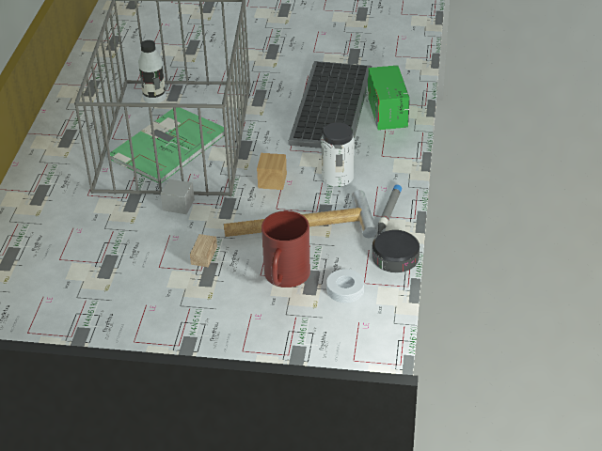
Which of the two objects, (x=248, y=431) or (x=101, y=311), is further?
(x=101, y=311)

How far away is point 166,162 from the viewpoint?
2.295m

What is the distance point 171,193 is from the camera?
2.171 metres

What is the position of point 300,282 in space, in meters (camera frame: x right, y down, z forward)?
(-0.001, 0.100, 2.034)

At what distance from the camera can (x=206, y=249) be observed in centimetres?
207.1

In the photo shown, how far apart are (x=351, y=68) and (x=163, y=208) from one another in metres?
0.591

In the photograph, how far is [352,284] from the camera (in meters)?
2.030

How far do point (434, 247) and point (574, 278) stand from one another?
0.365 meters

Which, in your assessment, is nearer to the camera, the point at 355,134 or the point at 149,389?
the point at 149,389

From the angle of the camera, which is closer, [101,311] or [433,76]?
[101,311]

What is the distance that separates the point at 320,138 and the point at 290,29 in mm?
453

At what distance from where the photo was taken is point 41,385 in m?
1.764

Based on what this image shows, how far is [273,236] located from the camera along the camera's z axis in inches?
80.63

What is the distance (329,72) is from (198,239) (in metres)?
0.609

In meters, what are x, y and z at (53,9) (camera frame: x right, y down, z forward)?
(-0.538, -0.468, 2.499)

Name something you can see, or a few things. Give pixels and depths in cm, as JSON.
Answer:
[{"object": "marker", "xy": [388, 208], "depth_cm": 216.6}, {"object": "mug", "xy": [286, 256], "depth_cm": 198.2}]

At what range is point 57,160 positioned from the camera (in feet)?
7.639

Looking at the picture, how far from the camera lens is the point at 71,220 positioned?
7.168 feet
